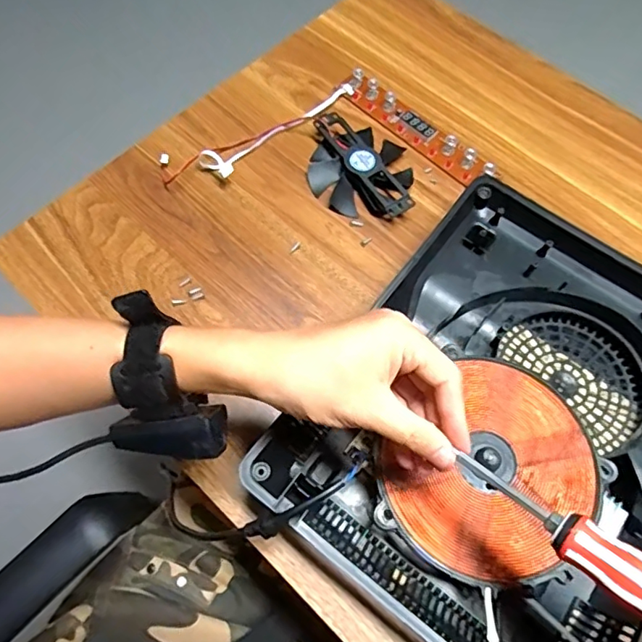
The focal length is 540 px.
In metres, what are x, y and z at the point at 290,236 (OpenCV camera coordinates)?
(-0.030, -0.082, 0.520)

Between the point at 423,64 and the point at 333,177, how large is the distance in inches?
8.34

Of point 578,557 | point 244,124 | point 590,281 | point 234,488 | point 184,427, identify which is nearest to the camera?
point 578,557

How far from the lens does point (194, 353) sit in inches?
12.02

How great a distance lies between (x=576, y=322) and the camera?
47.8 cm

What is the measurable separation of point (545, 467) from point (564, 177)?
0.32 m

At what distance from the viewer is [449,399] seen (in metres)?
0.31

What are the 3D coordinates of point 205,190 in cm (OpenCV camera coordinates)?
(-11.8, -13.3, 54.6)

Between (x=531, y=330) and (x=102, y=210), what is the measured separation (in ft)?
1.39

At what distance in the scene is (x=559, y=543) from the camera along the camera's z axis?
26.7 cm

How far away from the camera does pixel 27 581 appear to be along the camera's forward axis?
478 millimetres

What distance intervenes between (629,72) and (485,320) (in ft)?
7.87

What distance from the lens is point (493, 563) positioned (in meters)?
0.36

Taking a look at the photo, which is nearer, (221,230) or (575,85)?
(221,230)

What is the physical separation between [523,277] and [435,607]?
0.28m

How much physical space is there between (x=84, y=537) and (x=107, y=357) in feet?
0.88

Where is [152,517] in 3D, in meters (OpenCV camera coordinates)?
(-0.181, 0.210, 0.579)

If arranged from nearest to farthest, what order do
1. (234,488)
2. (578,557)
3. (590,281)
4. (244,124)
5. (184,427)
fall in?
(578,557) → (184,427) → (234,488) → (590,281) → (244,124)

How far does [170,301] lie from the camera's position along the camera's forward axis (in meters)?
0.49

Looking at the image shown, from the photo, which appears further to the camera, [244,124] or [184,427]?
[244,124]

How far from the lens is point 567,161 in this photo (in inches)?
22.81

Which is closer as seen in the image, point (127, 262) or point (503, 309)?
point (503, 309)

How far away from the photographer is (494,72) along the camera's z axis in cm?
62.6
